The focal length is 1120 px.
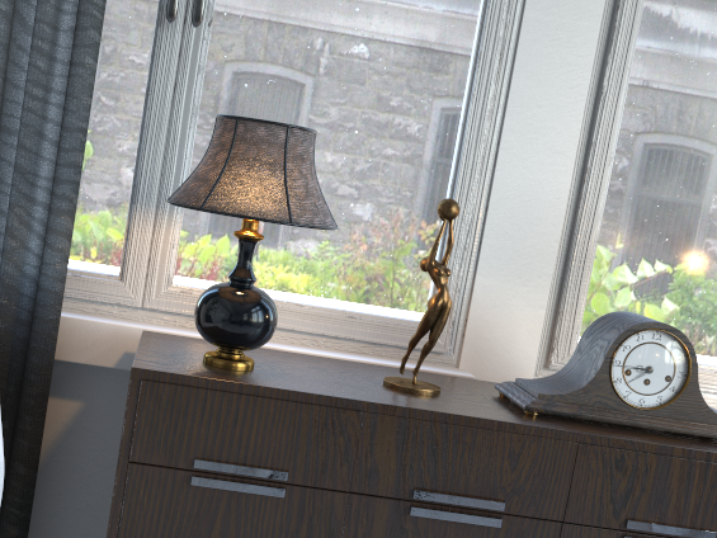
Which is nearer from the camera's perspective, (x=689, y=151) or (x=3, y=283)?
(x=3, y=283)

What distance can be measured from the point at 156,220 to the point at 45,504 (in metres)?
0.60

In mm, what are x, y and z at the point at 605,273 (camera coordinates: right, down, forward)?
(489, 10, 2292)

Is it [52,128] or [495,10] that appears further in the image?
[495,10]

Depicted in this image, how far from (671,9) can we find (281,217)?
1.02m

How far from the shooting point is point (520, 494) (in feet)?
5.79

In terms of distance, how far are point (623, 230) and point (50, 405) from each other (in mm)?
1181

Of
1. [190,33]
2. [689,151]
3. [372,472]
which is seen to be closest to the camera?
[372,472]

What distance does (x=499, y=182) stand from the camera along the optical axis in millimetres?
2221

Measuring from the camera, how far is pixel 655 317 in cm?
232

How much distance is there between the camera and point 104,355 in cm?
207

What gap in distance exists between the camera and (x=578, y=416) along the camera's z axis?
1.83 meters

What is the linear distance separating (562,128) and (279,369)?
77cm

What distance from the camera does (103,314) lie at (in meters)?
2.14

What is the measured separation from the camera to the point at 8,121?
1967 millimetres

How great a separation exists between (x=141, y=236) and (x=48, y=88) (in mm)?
331

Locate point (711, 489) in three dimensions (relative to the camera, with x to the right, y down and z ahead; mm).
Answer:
(549, 345, 1809)

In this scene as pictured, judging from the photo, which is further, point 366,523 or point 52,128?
point 52,128

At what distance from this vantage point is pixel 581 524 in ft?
5.89

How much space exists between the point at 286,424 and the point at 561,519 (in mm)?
460

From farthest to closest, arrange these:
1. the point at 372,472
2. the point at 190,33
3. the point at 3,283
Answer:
the point at 190,33 > the point at 3,283 > the point at 372,472

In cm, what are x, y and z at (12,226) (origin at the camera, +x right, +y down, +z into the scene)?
(-62, -8, 196)

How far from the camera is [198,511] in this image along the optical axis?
170 centimetres
